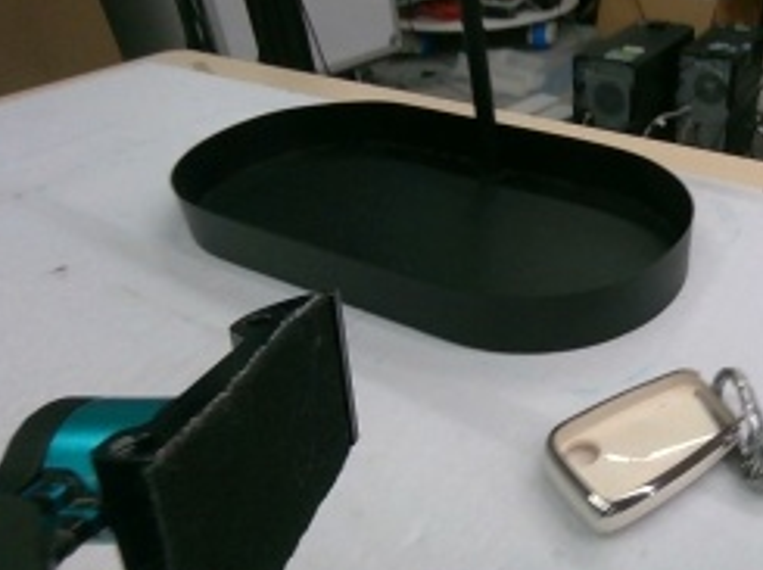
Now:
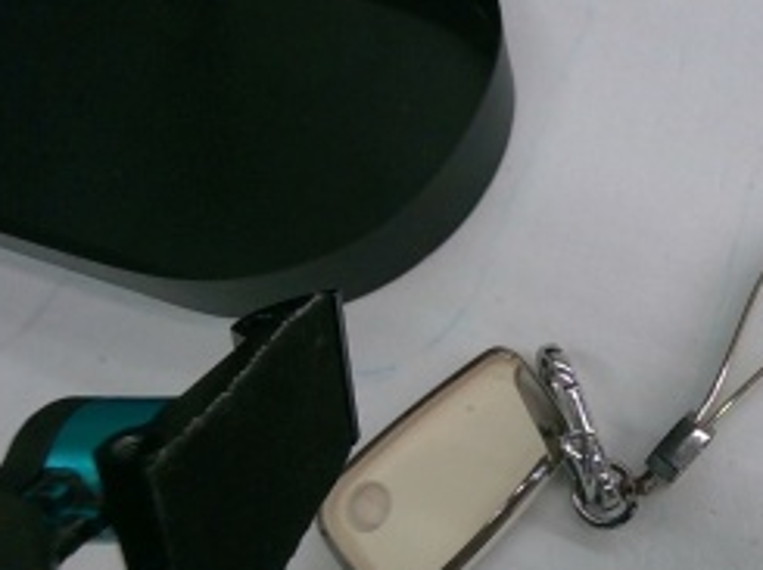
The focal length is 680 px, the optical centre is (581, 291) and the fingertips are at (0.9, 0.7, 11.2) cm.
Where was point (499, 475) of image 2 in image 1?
[684, 442]
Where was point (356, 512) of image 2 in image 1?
[574, 450]
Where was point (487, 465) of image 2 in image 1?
[674, 436]
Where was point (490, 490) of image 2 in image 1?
[678, 449]
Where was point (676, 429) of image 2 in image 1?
out of view
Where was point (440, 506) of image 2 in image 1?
[638, 455]
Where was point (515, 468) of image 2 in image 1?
[697, 439]
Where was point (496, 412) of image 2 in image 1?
[681, 408]
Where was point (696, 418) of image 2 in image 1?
out of view
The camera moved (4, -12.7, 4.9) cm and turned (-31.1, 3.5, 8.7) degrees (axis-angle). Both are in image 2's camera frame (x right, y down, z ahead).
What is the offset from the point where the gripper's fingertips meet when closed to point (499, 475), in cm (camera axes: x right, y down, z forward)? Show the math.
Match in image 1: (684, 442)
Lens distortion: small
With the camera's turn undone = (684, 442) rotated by (31.1, -3.5, -8.7) degrees = (637, 49)
Disparity in y = 49 - 475 = -426 px
Pixels from centre = 49 - 291 = -242 px
Depth = (focal length · move down - pixels from centre · move ahead) / disparity = (680 · (-12.7) - (-242) · 4.9) / (-426) = (-8636 - (-1185.8)) / (-426) = -7450.2 / (-426) = 17.5 cm
Right of the camera = (x - centre x) · depth / focal length = (499 - 581) · 17.5 / 680 = -2.1 cm
Down from the camera = (y - centre y) · depth / focal length = (475 - 291) · 17.5 / 680 = 4.7 cm
From the fingertips = (right, down, depth) - fingertips = (-2.1, 4.7, 17.5) - (0.9, 0.7, 11.2) = (-3.0, 4.0, 6.3) cm
Between the fingers? no
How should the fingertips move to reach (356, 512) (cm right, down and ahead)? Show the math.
Match in image 1: (574, 450)
Lens distortion: small
With the camera's turn undone = (574, 450) rotated by (31.1, -3.5, -8.7) degrees = (526, 75)
Disparity in y = 75 - 512 = -437 px
Pixels from centre = 75 - 291 = -216 px
Depth = (focal length · move down - pixels from centre · move ahead) / disparity = (680 · (-12.7) - (-216) · 4.9) / (-437) = (-8636 - (-1058.4)) / (-437) = -7577.6 / (-437) = 17.3 cm
Right of the camera = (x - centre x) · depth / focal length = (356 - 581) · 17.3 / 680 = -5.7 cm
Down from the camera = (y - centre y) · depth / focal length = (512 - 291) · 17.3 / 680 = 5.6 cm
From the fingertips = (right, down, depth) - fingertips = (-5.7, 5.6, 17.3) - (0.9, 0.7, 11.2) = (-6.6, 4.9, 6.1) cm
Between the fingers? no
